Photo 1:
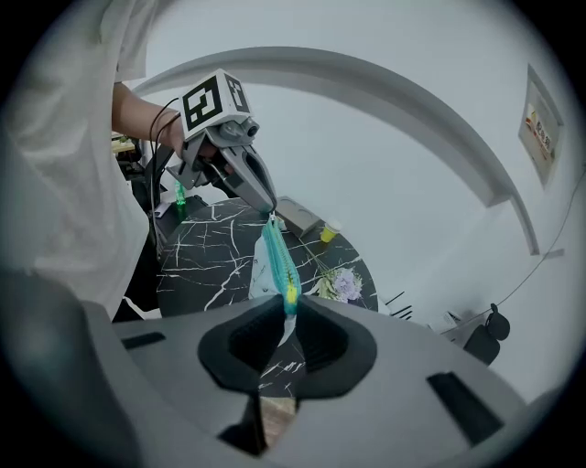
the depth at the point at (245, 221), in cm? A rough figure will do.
55
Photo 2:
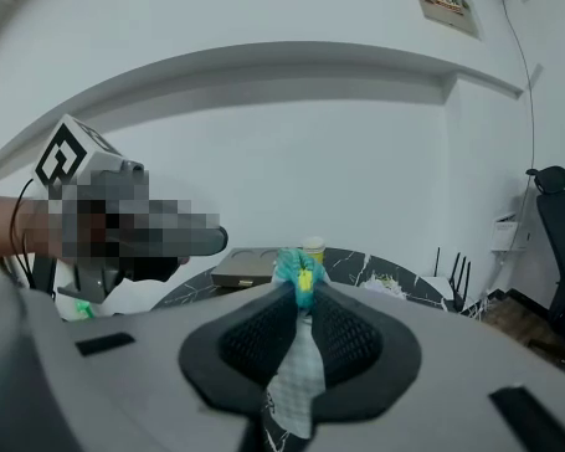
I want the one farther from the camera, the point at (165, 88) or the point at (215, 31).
point at (165, 88)
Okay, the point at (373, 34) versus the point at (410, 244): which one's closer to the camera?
point at (373, 34)
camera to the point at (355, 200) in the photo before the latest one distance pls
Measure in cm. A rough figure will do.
68
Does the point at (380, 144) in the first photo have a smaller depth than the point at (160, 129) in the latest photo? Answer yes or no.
Yes.
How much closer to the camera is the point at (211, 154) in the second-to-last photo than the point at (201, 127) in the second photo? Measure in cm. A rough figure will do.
50
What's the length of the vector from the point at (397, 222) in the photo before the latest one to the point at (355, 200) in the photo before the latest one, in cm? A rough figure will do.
26
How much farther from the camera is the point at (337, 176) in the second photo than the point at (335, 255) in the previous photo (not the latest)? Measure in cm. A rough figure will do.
12
